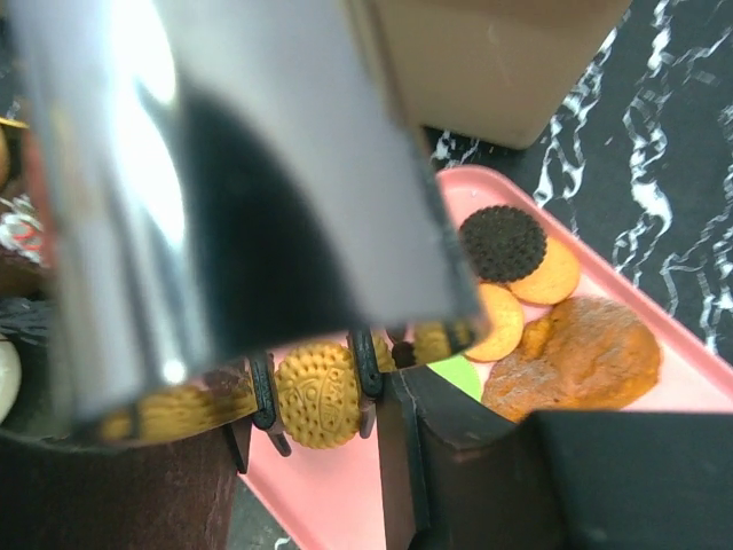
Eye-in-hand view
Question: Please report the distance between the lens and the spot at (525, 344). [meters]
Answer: approximately 0.272 m

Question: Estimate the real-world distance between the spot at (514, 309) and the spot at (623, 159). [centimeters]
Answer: approximately 12.3 cm

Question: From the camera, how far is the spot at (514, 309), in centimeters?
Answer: approximately 27.5 cm

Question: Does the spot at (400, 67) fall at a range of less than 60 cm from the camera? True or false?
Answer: true

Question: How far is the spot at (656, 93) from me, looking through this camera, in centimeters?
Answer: approximately 32.2 cm

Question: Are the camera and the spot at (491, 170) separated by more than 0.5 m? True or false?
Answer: false

